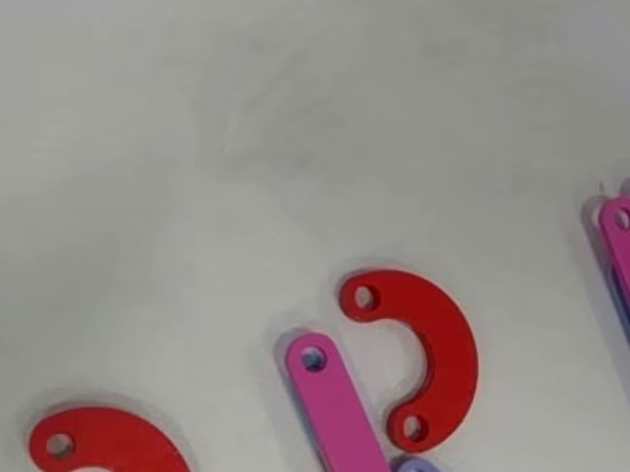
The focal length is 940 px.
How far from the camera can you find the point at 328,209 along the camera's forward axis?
1.178ft

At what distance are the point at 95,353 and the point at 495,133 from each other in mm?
184

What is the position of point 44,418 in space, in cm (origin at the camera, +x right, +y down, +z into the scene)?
(-8.9, 6.0, 30.2)

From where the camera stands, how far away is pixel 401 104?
0.380 metres

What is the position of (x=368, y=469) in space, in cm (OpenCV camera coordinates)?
(1.8, 8.2, 33.0)

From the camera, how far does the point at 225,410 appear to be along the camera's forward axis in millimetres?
330

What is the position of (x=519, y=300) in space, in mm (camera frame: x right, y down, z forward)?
(80, 26, 377)

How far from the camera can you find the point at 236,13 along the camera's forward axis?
14.41 inches

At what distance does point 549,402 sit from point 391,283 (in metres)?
0.080

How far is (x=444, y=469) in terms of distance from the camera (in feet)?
1.152

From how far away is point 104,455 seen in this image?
305 millimetres

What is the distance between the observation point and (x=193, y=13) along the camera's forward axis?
361mm

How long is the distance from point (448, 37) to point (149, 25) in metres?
0.124

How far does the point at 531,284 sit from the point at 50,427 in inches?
7.63

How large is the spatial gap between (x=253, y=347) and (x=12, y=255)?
91 mm

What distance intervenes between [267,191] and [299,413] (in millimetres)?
83

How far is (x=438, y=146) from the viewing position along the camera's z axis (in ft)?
1.249

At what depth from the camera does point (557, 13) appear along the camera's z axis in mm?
414
